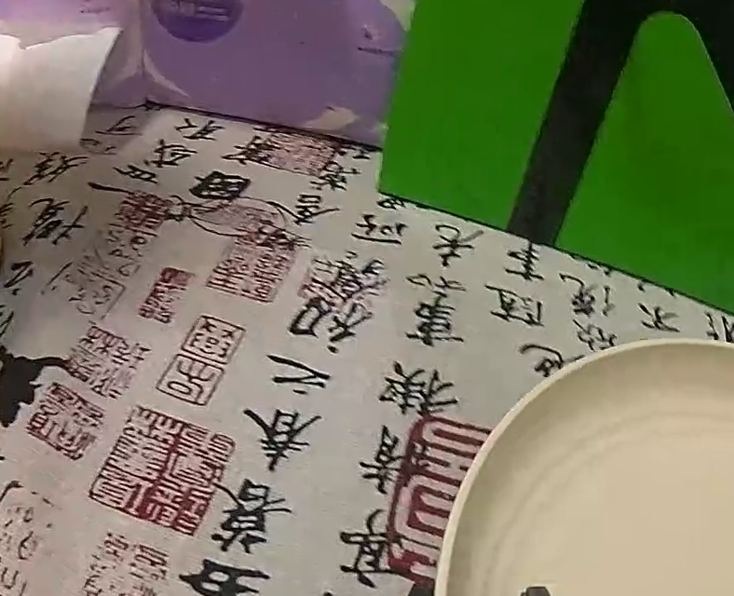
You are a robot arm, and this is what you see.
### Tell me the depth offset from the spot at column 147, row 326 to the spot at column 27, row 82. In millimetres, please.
Measured from the camera, the spot at column 27, row 82 sits behind the spot at column 147, row 326 by 45 mm.

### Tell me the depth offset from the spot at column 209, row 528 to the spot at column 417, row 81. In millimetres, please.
Measured from the camera, the spot at column 417, row 81 sits behind the spot at column 209, row 528 by 85 mm.

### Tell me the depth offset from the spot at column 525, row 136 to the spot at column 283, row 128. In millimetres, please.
Measured from the camera, the spot at column 283, row 128 sits behind the spot at column 525, row 136 by 66 mm.

